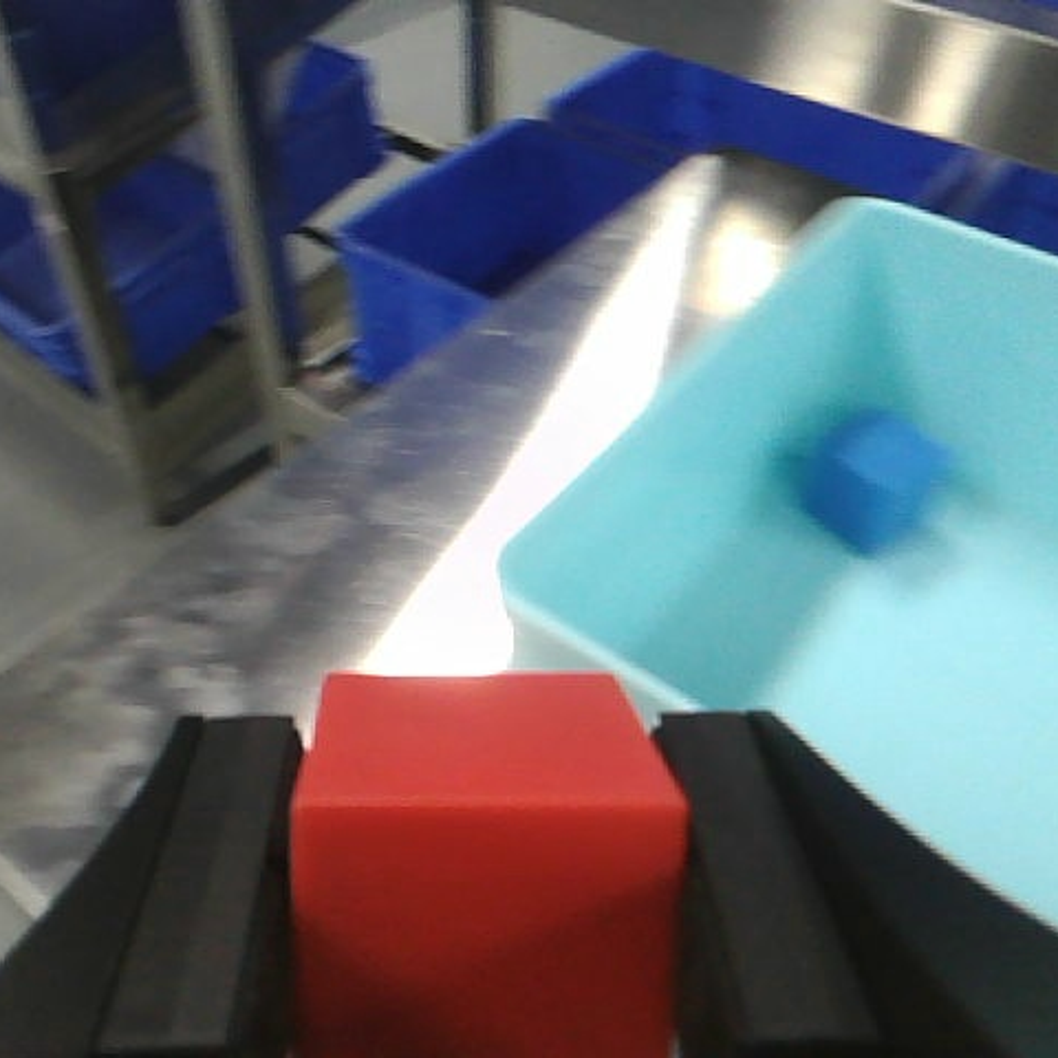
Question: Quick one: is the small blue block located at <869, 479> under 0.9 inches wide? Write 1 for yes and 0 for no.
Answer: 0

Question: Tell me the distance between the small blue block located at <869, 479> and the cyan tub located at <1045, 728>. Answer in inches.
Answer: 3.9 inches

